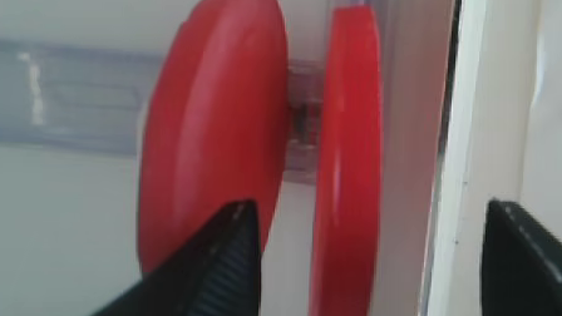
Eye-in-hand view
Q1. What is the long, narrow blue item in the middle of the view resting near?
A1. It's red, not blue; it's beside another red item.

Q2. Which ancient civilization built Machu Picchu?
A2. Machu Picchu was built by the Inca, though in the 15th century rather than in ancient times.

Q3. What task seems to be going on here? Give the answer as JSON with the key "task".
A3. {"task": "reaching toward a long red item, probably to pick it up or place it"}

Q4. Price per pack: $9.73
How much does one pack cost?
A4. $9.73

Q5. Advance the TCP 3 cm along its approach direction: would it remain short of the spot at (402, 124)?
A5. yes

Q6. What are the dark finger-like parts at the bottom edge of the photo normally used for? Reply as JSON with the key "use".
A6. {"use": "gripping and holding objects"}

